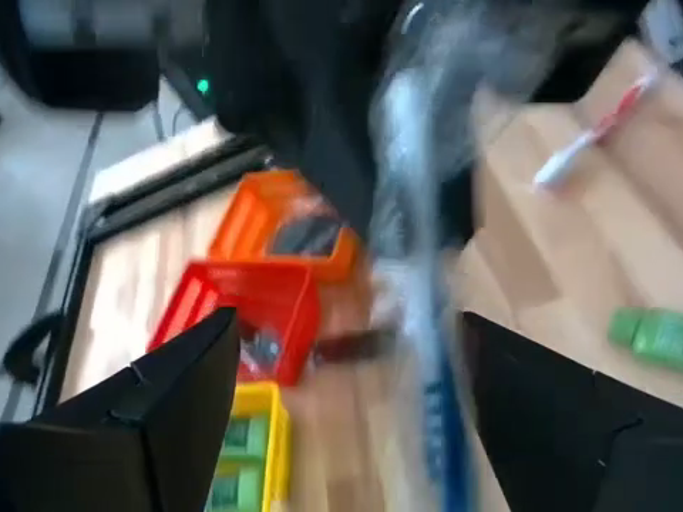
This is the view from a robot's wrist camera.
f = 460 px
<question>Relative to the gripper, where exactly is the green bottle at pixel (676, 340): left/right, above/below, ahead/behind (cm)? Return JSON. Count left and up and forward as positive.</question>
<answer>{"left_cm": -23.1, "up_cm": -9.6, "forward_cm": 16.7}</answer>
